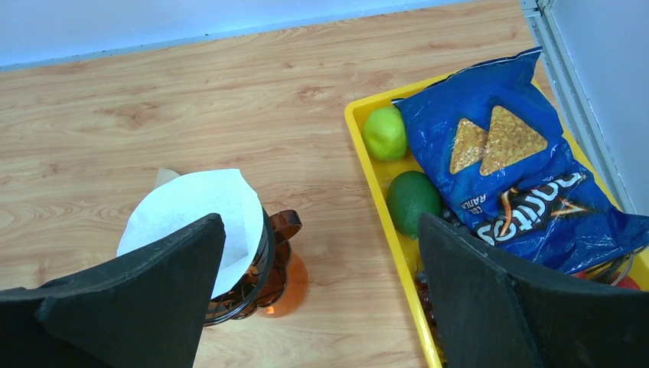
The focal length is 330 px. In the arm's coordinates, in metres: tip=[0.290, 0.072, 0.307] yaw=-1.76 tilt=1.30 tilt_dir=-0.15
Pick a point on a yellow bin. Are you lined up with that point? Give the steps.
Yellow bin: at (357, 114)
Going straight down, the gripper lands at: (351, 289)
Offset right in the image ≈ 0.020 m
Offset up in the image ≈ 0.223 m
Image right, in the arm's axes = (cos(yaw), sin(yaw)) = (cos(-1.76), sin(-1.76)) = (-0.188, -0.982)
Image up, in the arm's axes = (-sin(yaw), cos(yaw)) = (0.982, -0.188)
Move = offset right · image right + offset up · image up = 0.020 · (-0.188, -0.982) + 0.223 · (0.982, -0.188) = (0.215, -0.062) m
Target = tip + move = (0.290, 0.072) + (0.215, -0.062) = (0.505, 0.010) m
Length of the move = √(0.215² + (-0.062)²) = 0.224 m
Lined up (within 0.02 m)? 0.224 ≥ 0.02, so no
